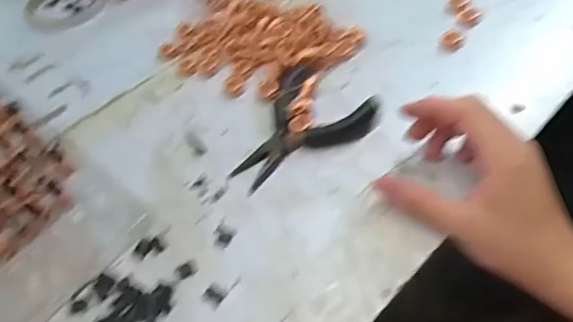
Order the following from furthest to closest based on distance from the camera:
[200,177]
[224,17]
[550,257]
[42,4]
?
1. [42,4]
2. [224,17]
3. [200,177]
4. [550,257]

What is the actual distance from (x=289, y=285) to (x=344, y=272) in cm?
3.8

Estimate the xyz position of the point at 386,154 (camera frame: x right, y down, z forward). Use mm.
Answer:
(76, -5, 362)

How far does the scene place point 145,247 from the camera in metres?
0.326

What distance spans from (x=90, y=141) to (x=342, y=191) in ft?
0.706

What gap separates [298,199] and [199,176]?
0.081 meters

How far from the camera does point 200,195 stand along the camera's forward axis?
13.92 inches

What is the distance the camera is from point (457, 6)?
471mm

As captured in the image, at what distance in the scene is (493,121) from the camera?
0.992 feet

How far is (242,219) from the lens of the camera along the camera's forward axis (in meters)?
0.337

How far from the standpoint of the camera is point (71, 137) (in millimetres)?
392

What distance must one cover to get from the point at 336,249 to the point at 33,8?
46.1 cm

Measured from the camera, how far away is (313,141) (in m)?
0.372

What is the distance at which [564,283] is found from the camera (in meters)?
0.289

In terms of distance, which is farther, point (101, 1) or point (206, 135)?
point (101, 1)

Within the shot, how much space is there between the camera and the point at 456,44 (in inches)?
17.31

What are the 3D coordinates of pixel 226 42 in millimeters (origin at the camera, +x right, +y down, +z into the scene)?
(-58, -115, 448)

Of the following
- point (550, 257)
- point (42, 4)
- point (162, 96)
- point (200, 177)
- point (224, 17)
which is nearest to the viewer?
point (550, 257)

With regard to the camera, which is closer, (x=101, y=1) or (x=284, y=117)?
(x=284, y=117)

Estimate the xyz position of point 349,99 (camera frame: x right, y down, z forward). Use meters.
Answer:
(0.053, -0.052, 0.396)

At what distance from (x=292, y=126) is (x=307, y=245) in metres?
0.103

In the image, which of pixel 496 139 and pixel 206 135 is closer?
pixel 496 139

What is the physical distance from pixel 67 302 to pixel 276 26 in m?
0.300
